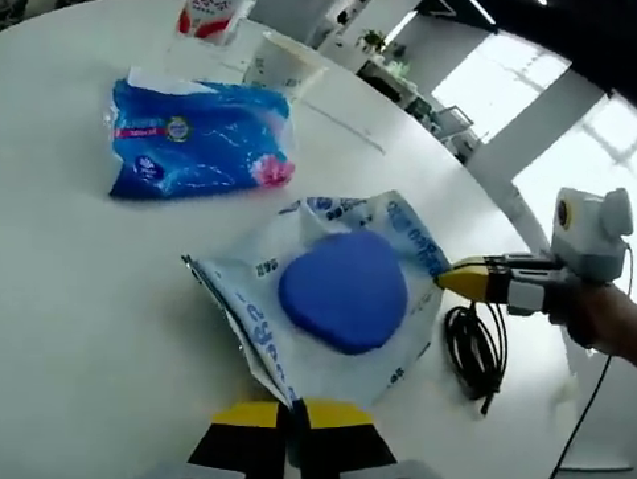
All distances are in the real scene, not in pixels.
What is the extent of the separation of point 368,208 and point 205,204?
0.128 m

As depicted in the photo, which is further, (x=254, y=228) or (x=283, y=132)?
(x=283, y=132)

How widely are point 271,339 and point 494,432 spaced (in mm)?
257

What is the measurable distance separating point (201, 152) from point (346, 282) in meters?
0.127

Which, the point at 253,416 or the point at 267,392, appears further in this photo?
the point at 267,392

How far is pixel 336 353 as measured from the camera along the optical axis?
5.90 inches

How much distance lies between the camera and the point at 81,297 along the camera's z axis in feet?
0.318

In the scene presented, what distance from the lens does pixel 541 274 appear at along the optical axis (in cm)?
16.9

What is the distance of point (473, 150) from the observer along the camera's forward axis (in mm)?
2203

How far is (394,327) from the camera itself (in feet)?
0.558

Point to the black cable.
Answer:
[475,347]

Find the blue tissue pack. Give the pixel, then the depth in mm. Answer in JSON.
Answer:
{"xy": [197, 142], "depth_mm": 169}

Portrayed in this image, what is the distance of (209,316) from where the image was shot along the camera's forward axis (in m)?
0.130

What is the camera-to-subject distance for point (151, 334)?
10.9 centimetres

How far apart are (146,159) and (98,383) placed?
0.129 m

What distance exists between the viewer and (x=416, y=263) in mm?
227

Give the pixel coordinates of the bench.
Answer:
(15,287)

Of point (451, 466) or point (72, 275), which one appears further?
point (451, 466)

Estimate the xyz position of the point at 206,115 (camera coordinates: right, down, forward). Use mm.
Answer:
(-76, -87, 170)

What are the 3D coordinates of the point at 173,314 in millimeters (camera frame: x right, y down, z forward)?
(-71, 35, 120)
